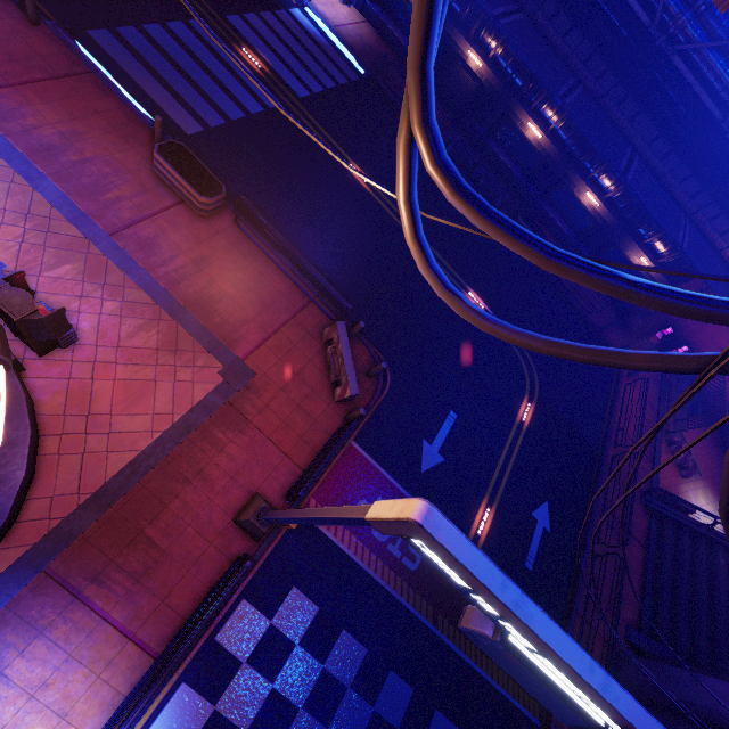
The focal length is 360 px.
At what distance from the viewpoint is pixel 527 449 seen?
15672 millimetres

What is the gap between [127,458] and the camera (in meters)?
8.63

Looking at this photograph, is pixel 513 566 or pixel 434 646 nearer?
pixel 434 646

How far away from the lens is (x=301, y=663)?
9062 millimetres

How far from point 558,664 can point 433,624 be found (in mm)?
8419

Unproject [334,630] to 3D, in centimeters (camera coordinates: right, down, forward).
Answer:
(-80, 706, 967)

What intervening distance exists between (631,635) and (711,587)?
5141 mm

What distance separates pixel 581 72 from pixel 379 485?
860 inches

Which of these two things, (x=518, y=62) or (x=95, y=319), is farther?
(x=518, y=62)

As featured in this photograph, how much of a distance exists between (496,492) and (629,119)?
19.5m

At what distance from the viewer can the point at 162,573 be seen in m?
8.22

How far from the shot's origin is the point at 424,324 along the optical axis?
1527 centimetres

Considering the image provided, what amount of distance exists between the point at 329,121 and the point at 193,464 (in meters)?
16.0

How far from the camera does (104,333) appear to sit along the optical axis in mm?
9312

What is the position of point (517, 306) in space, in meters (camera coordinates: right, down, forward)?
(8.00, -3.00, 19.03)

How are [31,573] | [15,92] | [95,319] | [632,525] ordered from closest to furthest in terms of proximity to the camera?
[31,573], [95,319], [15,92], [632,525]

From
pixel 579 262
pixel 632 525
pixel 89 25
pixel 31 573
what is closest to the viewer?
pixel 579 262

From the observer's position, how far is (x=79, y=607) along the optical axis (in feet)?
24.3

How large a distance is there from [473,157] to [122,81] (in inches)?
655

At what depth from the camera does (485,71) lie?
19.9 m

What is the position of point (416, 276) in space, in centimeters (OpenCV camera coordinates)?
(228, -389, 1606)

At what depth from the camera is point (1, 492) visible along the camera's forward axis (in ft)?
22.7

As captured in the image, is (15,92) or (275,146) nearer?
(15,92)
